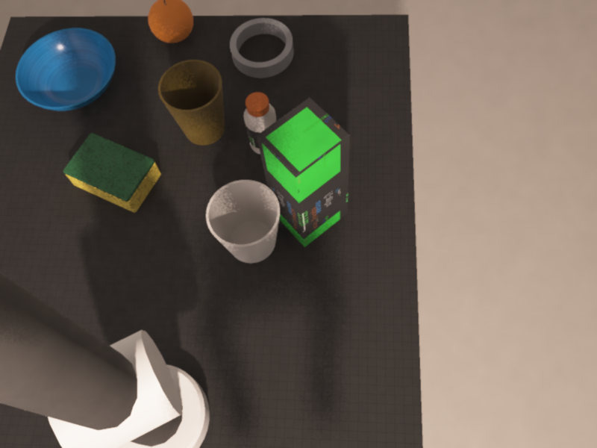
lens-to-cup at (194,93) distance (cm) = 87
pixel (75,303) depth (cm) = 79
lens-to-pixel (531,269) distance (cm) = 159
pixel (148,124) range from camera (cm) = 90
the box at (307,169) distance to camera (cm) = 64
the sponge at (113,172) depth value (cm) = 82
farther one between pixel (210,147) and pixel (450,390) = pixel (450,390)
